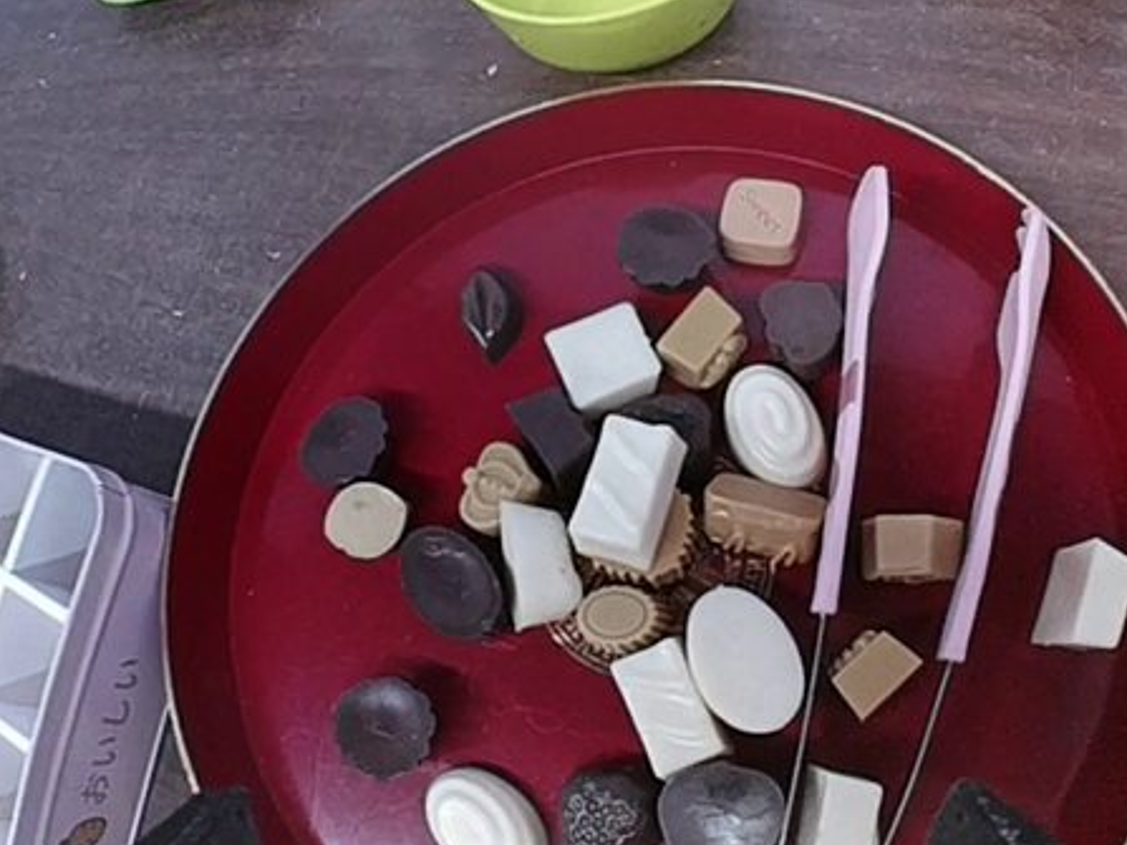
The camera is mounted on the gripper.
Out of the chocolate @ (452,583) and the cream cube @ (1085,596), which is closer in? cream cube
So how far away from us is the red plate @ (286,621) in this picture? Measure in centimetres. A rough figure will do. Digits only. 26
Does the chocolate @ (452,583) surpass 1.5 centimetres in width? Yes
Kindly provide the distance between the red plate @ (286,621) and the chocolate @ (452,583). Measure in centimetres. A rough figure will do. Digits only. 7
